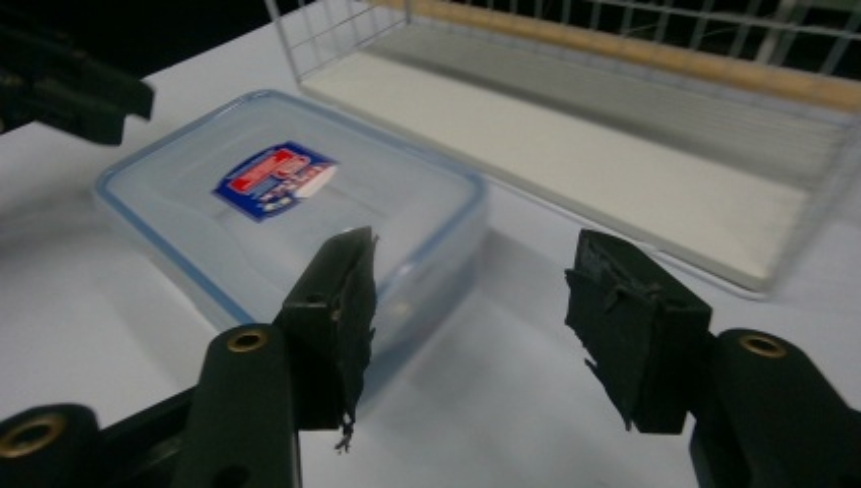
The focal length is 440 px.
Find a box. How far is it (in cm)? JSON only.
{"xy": [254, 214], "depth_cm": 20.1}
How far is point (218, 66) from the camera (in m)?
0.499
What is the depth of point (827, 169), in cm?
26.7
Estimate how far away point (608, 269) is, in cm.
8.9
